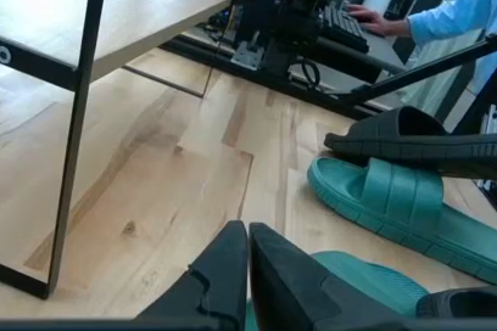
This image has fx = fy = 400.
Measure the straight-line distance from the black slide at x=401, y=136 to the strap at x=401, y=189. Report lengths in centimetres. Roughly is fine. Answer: 6
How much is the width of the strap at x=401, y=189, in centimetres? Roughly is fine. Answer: 8
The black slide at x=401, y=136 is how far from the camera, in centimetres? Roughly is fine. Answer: 44
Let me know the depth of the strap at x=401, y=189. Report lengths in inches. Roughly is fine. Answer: 17
